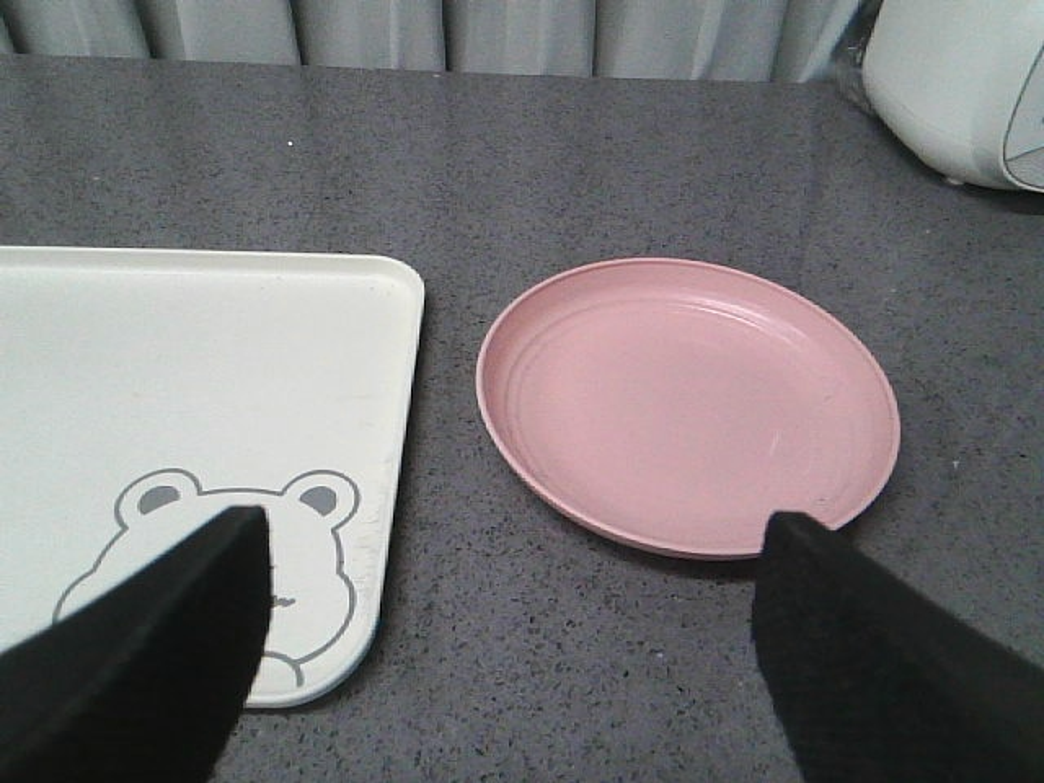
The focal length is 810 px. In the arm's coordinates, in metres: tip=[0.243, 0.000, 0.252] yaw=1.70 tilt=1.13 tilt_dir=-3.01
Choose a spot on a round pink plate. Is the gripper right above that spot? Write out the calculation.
Round pink plate: pixel (676, 400)
Going straight down, the gripper lands: below the image
Gap right in the image ≈ 0.083 m
Gap up in the image ≈ 0.211 m
Image right, in the arm's axes = (cos(yaw), sin(yaw)) = (cos(1.70), sin(1.70)) = (-0.129, 0.992)
Image up, in the arm's axes = (-sin(yaw), cos(yaw)) = (-0.992, -0.129)
Move = gap right × image right + gap up × image up = 0.083 × (-0.129, 0.992) + 0.211 × (-0.992, -0.129) = (-0.220, 0.055) m
Goal = tip + move = (0.243, 0.000) + (-0.220, 0.055) = (0.023, 0.055) m
Distance to move = √((-0.220)² + 0.055²) = 0.227 m
Lined up (within 0.02 m)? 0.227 ≥ 0.02, so no
